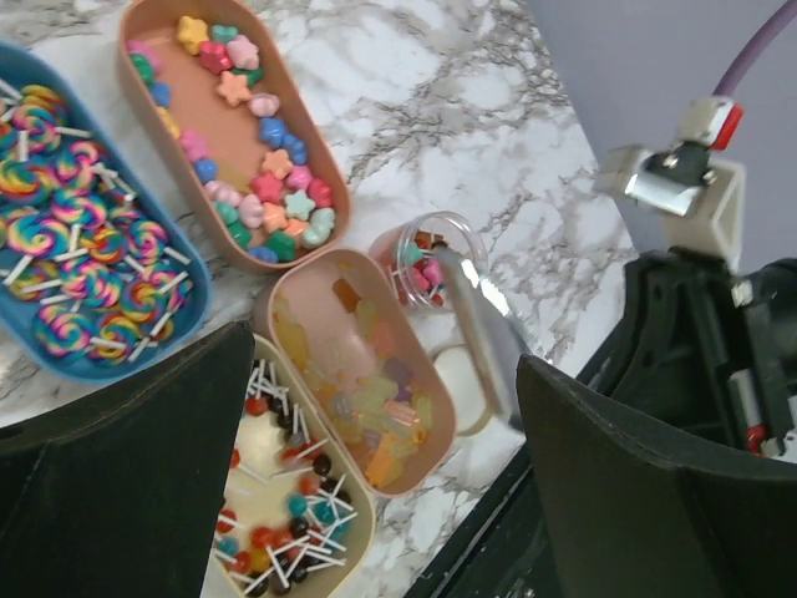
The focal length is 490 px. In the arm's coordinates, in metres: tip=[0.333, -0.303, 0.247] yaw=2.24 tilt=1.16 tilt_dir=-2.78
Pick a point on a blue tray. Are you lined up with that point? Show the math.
Blue tray: pixel (23, 69)
Going straight down, the gripper lands at: (203, 385)
Gap right in the image ≈ -0.117 m
Gap up in the image ≈ 0.170 m
Image right, in the arm's axes = (cos(yaw), sin(yaw)) = (cos(2.24), sin(2.24)) = (-0.620, 0.784)
Image up, in the arm's axes = (-sin(yaw), cos(yaw)) = (-0.784, -0.620)
Move = gap right × image right + gap up × image up = -0.117 × (-0.620, 0.784) + 0.170 × (-0.784, -0.620) = (-0.061, -0.197) m
Target = tip + move = (0.333, -0.303) + (-0.061, -0.197) = (0.272, -0.500) m
Distance to move = √((-0.061)² + (-0.197)²) = 0.206 m
Lined up (within 0.02 m)? 0.206 ≥ 0.02, so no
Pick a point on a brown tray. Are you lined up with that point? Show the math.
Brown tray: pixel (228, 127)
Going straight down, the gripper lands at: (203, 385)
Gap right in the image ≈ 0.001 m
Gap up in the image ≈ 0.185 m
Image right, in the arm's axes = (cos(yaw), sin(yaw)) = (cos(2.24), sin(2.24)) = (-0.620, 0.784)
Image up, in the arm's axes = (-sin(yaw), cos(yaw)) = (-0.784, -0.620)
Move = gap right × image right + gap up × image up = 0.001 × (-0.620, 0.784) + 0.185 × (-0.784, -0.620) = (-0.146, -0.114) m
Target = tip + move = (0.333, -0.303) + (-0.146, -0.114) = (0.187, -0.417) m
Distance to move = √((-0.146)² + (-0.114)²) = 0.185 m
Lined up (within 0.02 m)? 0.185 ≥ 0.02, so no
